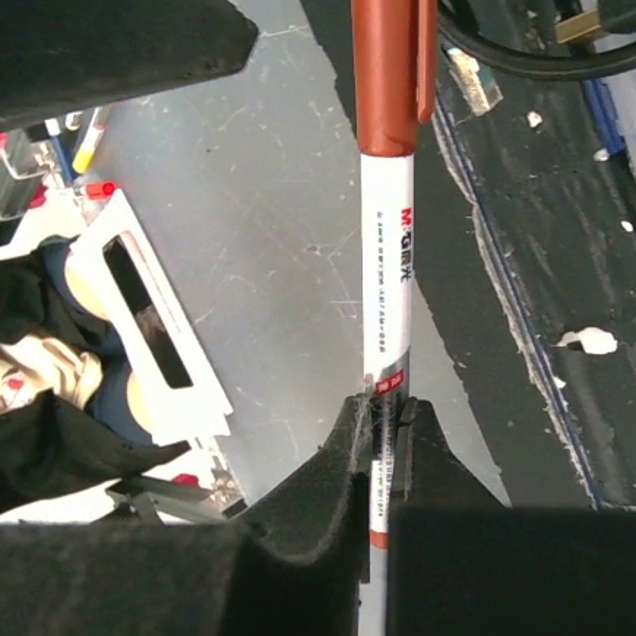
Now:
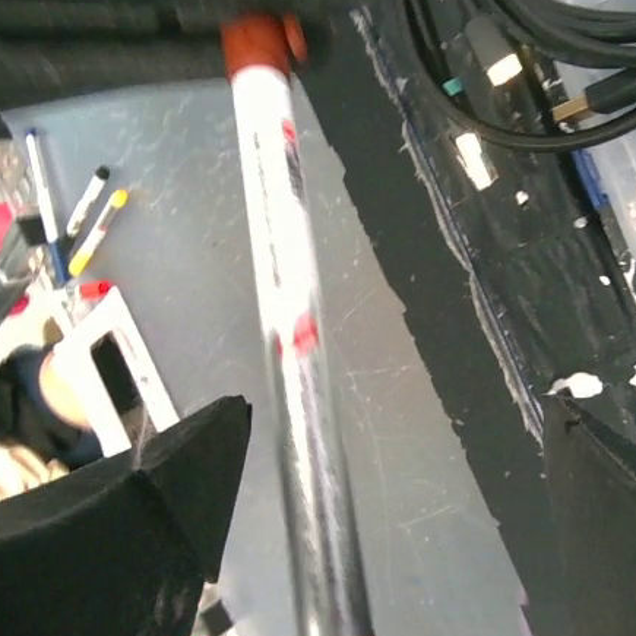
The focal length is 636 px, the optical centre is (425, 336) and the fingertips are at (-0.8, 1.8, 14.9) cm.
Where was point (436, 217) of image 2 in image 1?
[436, 137]
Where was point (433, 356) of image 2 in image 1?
[434, 292]
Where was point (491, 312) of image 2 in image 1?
[497, 250]
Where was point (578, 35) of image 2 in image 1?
out of view
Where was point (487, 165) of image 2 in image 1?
[488, 84]
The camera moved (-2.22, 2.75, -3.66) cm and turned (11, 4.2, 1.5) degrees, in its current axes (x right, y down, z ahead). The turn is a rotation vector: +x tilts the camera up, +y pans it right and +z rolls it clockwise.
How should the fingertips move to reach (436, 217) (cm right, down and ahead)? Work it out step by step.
Same point in image 1: (436, 137)
Lens distortion: small
Corrected for the turn = (436, 137) rotated by (-11, -4.2, -1.5) degrees = (386, 265)
Disparity in x = 386 - 436 = -50 px
Pixels from centre = 386 - 425 = -39 px
Depth = (focal length × move right - pixels from centre × move ahead) / disparity = (636 × (-2.22) - (-39) × (-3.66)) / (-50) = (-1411.92 - 142.74) / (-50) = -1554.66 / (-50) = 31.1 cm
Right of the camera = (x - centre x) × depth / focal length = (436 - 425) × 31.1 / 636 = 0.5 cm
Down from the camera = (y - centre y) × depth / focal length = (217 - 336) × 31.1 / 636 = -5.8 cm
Offset = (right, down, depth) - fingertips = (0.5, -5.8, 31.1) - (-0.8, 1.8, 14.9) = (1.3, -7.6, 16.2) cm
If I closed now, would that point be between the fingertips? no
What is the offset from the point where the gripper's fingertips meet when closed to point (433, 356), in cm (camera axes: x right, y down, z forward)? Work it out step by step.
Same point in image 1: (434, 292)
Lens distortion: small
Corrected for the turn = (434, 292) rotated by (-11, -4.2, -1.5) degrees = (388, 415)
Disparity in y = 415 - 356 = 59 px
Pixels from centre = 415 - 336 = 79 px
Depth = (focal length × move down - pixels from centre × move ahead) / disparity = (636 × 2.75 - 79 × (-3.66)) / 59 = (1749 - (-289.14)) / 59 = 2038.14 / 59 = 34.5 cm
Right of the camera = (x - centre x) × depth / focal length = (433 - 425) × 34.5 / 636 = 0.4 cm
Down from the camera = (y - centre y) × depth / focal length = (356 - 336) × 34.5 / 636 = 1.1 cm
Offset = (right, down, depth) - fingertips = (0.4, 1.1, 34.5) - (-0.8, 1.8, 14.9) = (1.2, -0.7, 19.6) cm
If I closed now, would that point be between the fingertips? no
